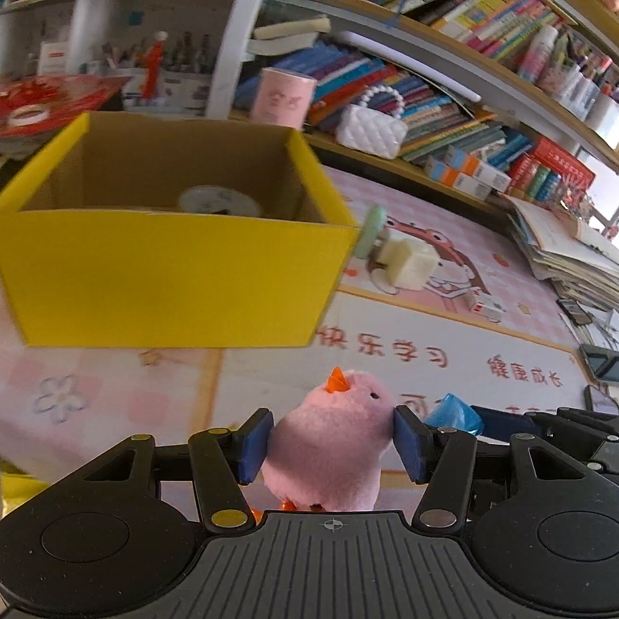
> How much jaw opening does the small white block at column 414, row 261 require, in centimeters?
Around 5.1 cm
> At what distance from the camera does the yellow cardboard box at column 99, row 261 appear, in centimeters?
Around 17.1 cm
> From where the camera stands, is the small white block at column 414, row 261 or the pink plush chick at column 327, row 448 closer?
The pink plush chick
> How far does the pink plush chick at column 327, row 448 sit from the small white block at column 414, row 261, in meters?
Around 0.294 m
